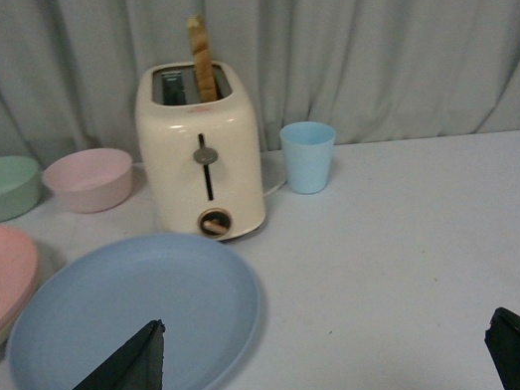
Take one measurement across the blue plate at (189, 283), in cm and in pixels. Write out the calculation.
Actual span ≈ 22.3 cm
Edge pixels: (18, 319), (255, 327)
Span in pixels = √((255 − 18)² + (327 − 319)²) = 237 px
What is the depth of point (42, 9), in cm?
47.2
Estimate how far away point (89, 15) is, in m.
0.473
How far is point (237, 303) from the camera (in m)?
0.404
